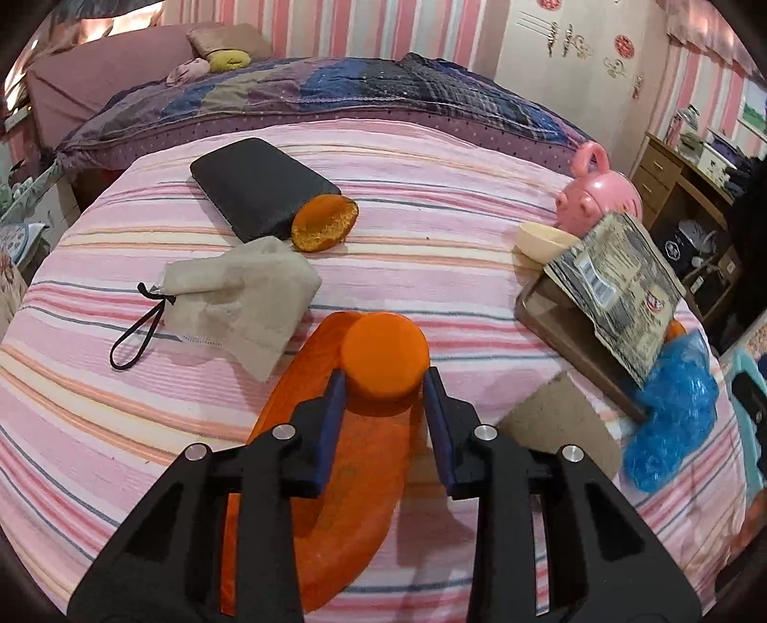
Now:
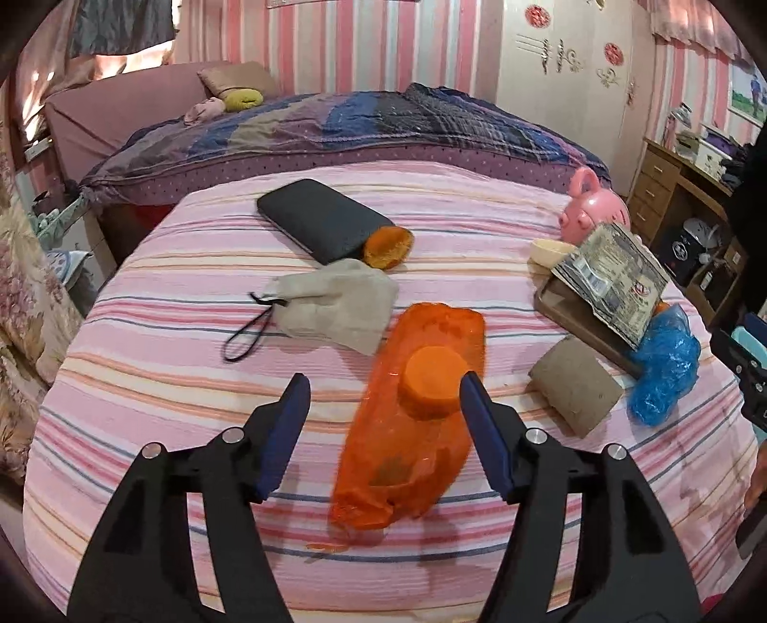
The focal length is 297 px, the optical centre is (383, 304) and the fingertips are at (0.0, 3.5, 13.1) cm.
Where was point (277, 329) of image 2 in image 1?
[169, 330]
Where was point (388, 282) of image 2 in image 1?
[305, 272]
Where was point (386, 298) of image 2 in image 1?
[298, 295]
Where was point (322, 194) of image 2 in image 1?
[263, 155]
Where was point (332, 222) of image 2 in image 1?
[264, 189]
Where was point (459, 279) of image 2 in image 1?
[416, 269]
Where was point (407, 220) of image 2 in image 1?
[360, 187]
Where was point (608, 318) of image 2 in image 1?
[612, 341]
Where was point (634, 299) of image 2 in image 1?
[645, 316]
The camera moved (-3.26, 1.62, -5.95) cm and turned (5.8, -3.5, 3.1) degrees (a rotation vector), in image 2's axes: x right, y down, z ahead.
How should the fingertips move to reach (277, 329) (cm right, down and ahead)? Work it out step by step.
In image 1: (169, 330)
Lens distortion: too large to triangulate
Depth by eye ~ 19.2 cm
Right of the camera ~ -7.2 cm
Down from the camera ~ 1.7 cm
From the fingertips = (right, down, depth) - fingertips = (-7.2, 1.7, 19.2) - (0.0, 3.5, 13.1) = (-7.2, -1.8, 6.1) cm
Between the fingers? no
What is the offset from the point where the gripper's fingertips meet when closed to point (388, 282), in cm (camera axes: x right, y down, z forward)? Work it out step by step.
In image 1: (305, 272)
Lens distortion: small
Without the rotation = (305, 272) rotated by (-5.8, 3.5, -3.1) degrees = (324, 306)
Disparity in x = 324 - 388 = -64 px
Pixels from centre = 324 - 383 = -59 px
Depth = (focal length * move right - pixels from centre * move ahead) / disparity = (297 * (-3.26) - (-59) * (-5.95)) / (-64) = (-968.22 - 351.05) / (-64) = -1319.27 / (-64) = 20.6 cm
Right of the camera = (x - centre x) * depth / focal length = (388 - 383) * 20.6 / 297 = 0.3 cm
Down from the camera = (y - centre y) * depth / focal length = (282 - 304) * 20.6 / 297 = -1.5 cm
From the fingertips = (right, down, depth) - fingertips = (0.3, -1.5, 20.6) - (0.0, 3.5, 13.1) = (0.3, -5.0, 7.5) cm
Between the fingers? no
